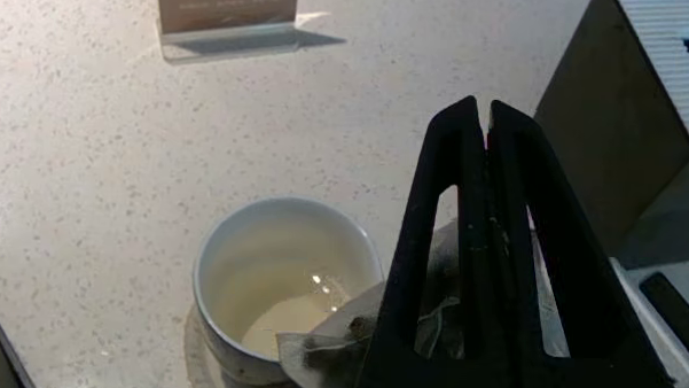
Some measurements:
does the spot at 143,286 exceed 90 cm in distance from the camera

no

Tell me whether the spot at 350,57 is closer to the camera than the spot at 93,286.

no

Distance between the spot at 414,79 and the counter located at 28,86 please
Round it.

About 27 cm.

